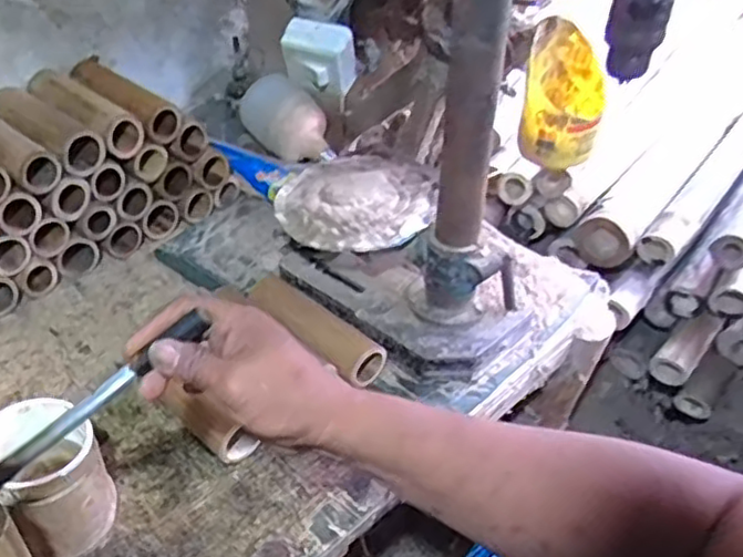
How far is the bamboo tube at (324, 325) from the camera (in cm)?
79.3
